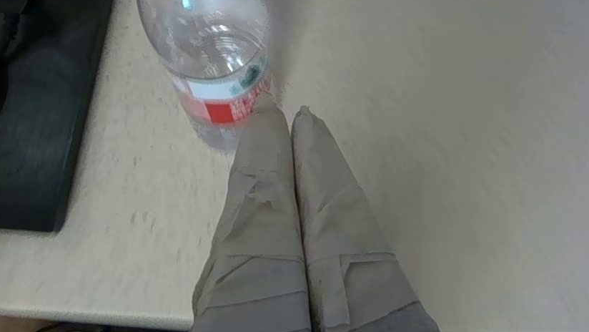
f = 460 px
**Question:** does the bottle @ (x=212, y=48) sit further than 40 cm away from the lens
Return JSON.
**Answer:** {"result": false}

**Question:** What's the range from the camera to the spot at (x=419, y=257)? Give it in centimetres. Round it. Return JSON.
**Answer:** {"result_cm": 30}

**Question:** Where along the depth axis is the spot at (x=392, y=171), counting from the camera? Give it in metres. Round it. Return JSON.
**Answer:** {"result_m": 0.32}

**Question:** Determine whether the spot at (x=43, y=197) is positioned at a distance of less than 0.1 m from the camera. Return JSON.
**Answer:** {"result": false}

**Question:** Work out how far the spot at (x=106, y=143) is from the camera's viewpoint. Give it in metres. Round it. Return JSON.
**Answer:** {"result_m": 0.33}

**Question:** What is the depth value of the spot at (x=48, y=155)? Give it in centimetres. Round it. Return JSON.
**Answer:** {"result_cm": 33}

